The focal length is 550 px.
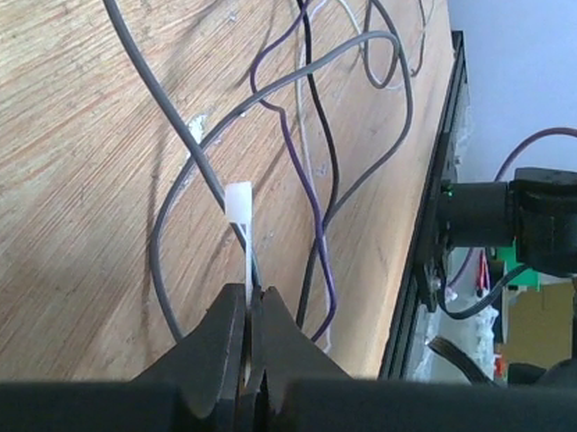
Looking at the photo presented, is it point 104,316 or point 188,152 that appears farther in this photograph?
point 188,152

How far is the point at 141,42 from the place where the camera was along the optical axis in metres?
0.159

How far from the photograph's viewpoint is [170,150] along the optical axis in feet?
0.559

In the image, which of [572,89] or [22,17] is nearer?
[22,17]

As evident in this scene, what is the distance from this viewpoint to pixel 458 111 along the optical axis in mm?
702

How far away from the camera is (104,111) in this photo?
0.473 ft

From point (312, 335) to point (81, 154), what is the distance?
168mm

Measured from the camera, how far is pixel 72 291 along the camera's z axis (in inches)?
5.20

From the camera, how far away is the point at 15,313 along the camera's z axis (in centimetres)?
11.7

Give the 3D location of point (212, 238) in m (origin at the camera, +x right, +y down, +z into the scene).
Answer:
(-0.027, 0.008, 0.191)

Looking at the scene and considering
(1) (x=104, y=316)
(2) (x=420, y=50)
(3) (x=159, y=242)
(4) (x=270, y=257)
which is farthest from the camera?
(2) (x=420, y=50)

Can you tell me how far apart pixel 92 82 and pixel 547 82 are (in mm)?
745

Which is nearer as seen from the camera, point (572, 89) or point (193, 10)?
point (193, 10)

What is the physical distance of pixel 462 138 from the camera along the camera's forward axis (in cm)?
68.1

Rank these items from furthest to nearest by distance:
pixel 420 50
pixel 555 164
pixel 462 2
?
1. pixel 555 164
2. pixel 462 2
3. pixel 420 50

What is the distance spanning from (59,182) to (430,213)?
42.3 centimetres

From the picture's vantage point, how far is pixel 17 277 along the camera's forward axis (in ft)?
0.385

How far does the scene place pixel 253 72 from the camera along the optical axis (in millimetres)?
221

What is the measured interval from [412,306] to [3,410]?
1.499ft

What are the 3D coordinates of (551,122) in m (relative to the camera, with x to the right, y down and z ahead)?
(0.366, -0.129, 0.792)

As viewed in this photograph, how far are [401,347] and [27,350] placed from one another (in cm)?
35.3

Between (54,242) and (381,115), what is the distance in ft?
0.992

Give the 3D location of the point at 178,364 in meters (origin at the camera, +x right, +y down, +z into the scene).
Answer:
(-0.018, 0.024, 0.086)
